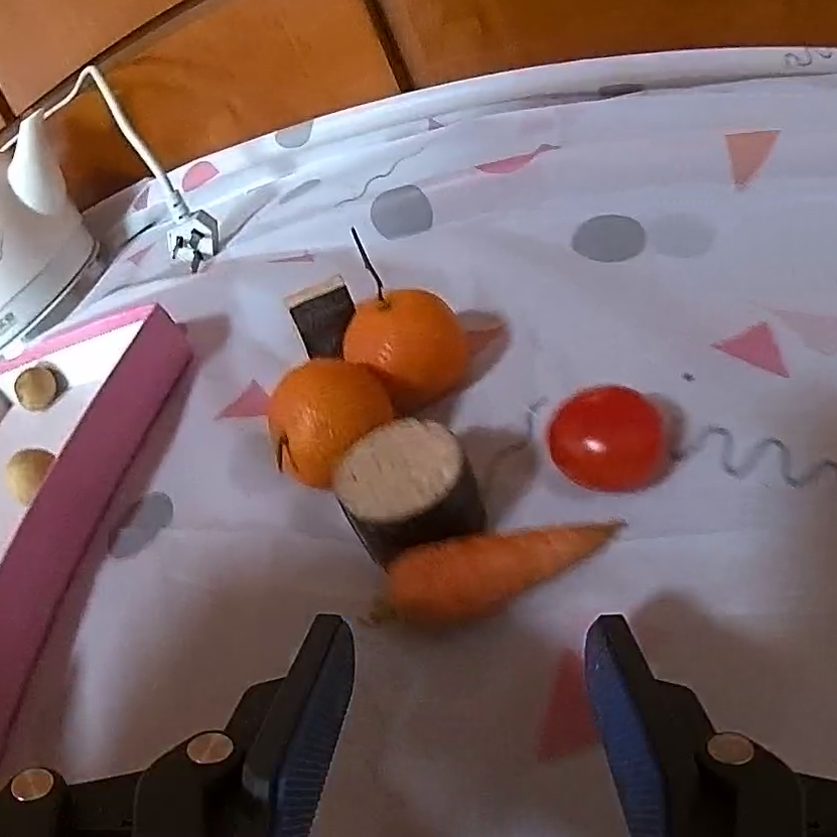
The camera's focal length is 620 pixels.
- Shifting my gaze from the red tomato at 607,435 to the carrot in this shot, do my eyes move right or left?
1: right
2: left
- 2
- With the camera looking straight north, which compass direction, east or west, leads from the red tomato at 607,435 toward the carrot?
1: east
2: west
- 2
